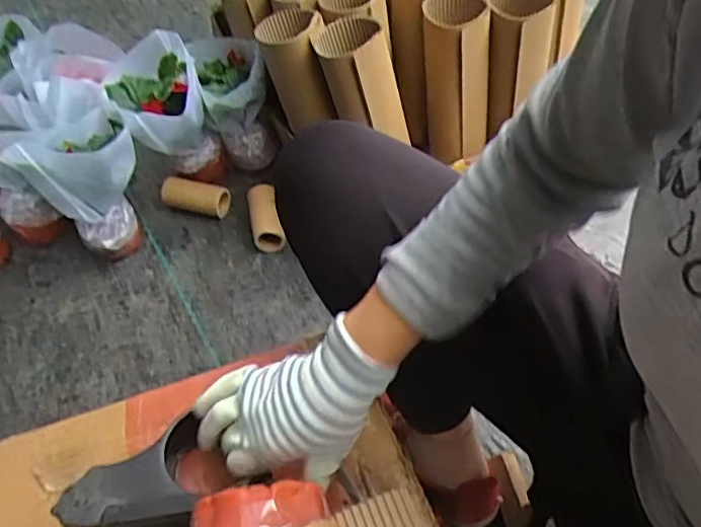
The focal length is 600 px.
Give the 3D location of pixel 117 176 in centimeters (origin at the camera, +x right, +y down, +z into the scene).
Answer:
(-33.9, -12.6, 87.3)

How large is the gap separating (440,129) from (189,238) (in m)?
0.47

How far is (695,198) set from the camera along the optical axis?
24.1 cm

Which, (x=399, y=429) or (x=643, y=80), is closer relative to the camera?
(x=643, y=80)

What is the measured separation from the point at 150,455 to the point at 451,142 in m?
0.80

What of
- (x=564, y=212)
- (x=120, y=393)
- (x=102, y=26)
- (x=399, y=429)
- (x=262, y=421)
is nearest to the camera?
(x=564, y=212)

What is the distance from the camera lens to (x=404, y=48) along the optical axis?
895mm

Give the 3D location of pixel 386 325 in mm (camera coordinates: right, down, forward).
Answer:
(25, 44, 423)

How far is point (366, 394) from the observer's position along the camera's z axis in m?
0.43

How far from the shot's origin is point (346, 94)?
33.95 inches

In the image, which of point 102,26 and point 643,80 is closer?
point 643,80

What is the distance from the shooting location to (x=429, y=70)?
0.95 m

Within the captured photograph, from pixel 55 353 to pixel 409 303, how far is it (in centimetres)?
65.3

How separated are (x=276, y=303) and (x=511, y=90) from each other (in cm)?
46.6

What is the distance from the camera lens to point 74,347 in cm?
86.8

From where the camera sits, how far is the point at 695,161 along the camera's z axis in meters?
0.24

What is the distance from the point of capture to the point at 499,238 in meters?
0.41

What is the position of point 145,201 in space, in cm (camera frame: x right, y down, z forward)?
(-35.5, -10.8, 104.1)

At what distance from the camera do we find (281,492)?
0.36 metres

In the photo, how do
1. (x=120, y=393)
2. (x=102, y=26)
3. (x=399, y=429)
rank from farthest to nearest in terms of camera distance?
(x=102, y=26) → (x=120, y=393) → (x=399, y=429)

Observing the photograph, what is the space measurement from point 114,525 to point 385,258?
274mm

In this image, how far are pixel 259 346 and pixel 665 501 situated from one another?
0.59 meters

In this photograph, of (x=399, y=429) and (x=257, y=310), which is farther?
(x=257, y=310)
